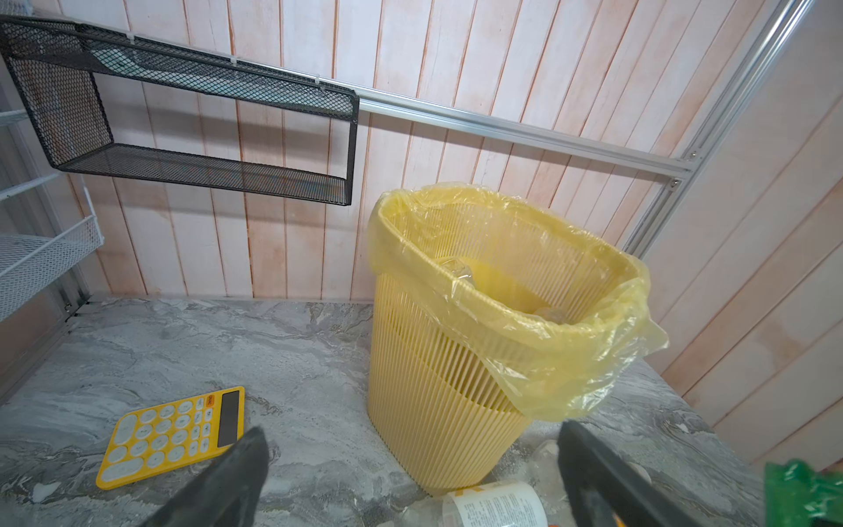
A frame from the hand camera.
<question>Would someone who claims the yellow calculator at pixel (x=174, y=434) lies right of the image centre be mistaken?</question>
<answer>yes</answer>
<question>From the camera's view, to sweep the yellow calculator at pixel (x=174, y=434) away from the gripper, do you sweep to the left?</question>
<answer>yes</answer>
